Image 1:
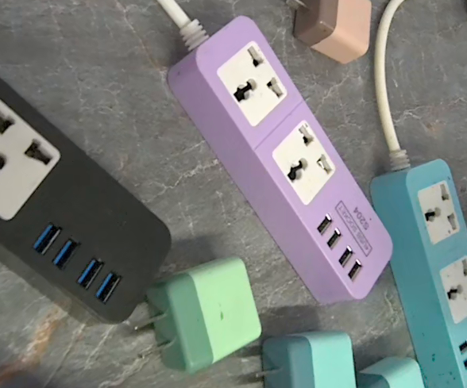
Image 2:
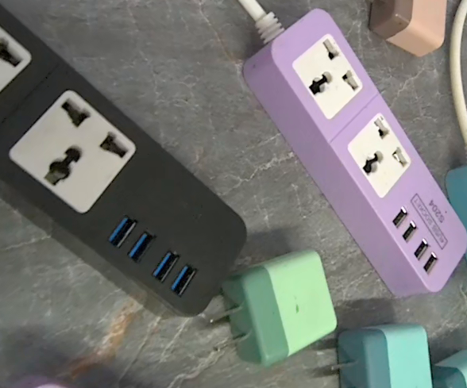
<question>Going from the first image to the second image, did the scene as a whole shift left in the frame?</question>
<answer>no</answer>
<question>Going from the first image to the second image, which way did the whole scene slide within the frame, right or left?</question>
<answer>right</answer>
